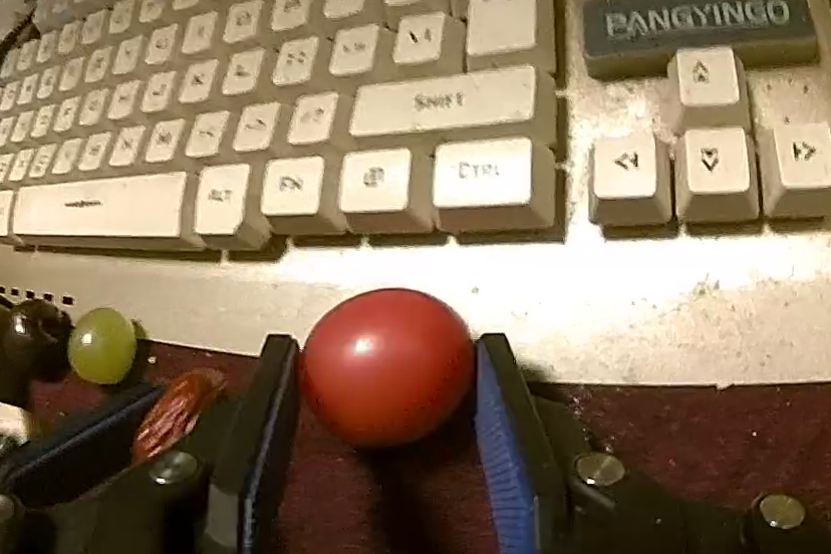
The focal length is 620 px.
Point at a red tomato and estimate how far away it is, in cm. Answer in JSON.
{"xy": [386, 366], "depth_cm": 10.5}
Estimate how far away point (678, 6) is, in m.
0.12
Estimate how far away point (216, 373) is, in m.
0.16
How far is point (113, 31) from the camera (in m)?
0.21
